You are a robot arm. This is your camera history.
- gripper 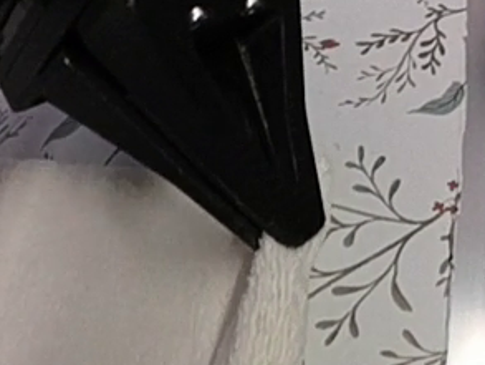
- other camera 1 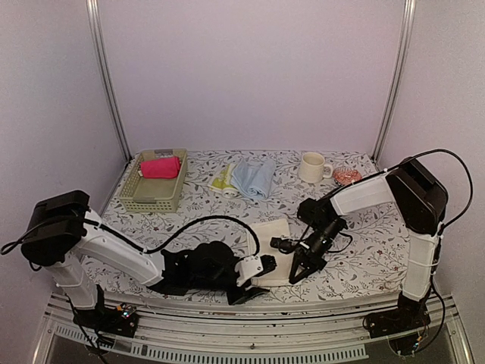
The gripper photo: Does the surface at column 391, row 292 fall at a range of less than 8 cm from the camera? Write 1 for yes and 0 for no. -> 0
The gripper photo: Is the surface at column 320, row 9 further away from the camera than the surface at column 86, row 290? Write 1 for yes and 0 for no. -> 1
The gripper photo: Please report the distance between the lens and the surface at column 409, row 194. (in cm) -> Approximately 18.7 cm
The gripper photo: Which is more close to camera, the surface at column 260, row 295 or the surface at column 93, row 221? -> The surface at column 260, row 295
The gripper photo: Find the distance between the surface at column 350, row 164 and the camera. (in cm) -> Approximately 19.7 cm
